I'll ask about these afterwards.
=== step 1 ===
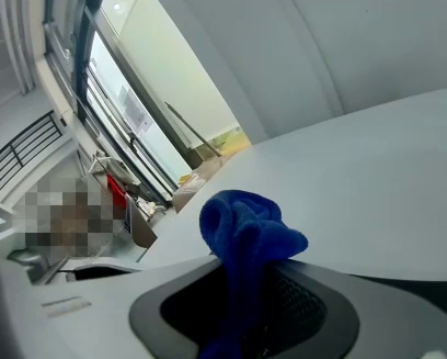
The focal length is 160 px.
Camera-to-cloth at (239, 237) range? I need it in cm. 9.4 centimetres
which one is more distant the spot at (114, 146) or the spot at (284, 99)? The spot at (114, 146)
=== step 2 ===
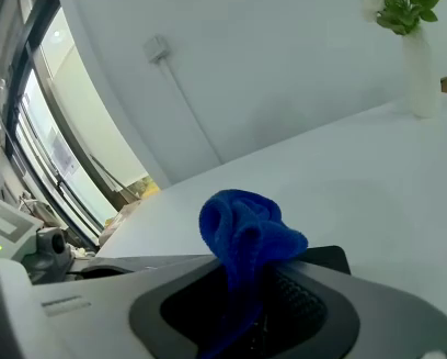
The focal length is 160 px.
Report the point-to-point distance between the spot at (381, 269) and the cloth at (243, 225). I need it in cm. 12.8 centimetres
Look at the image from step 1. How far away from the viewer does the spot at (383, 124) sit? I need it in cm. 20.1 centimetres
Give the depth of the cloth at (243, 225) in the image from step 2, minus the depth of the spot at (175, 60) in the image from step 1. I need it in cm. -88.3 centimetres
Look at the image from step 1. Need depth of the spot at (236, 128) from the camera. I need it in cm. 111.9 centimetres
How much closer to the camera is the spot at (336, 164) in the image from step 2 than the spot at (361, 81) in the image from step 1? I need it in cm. 8.1 centimetres
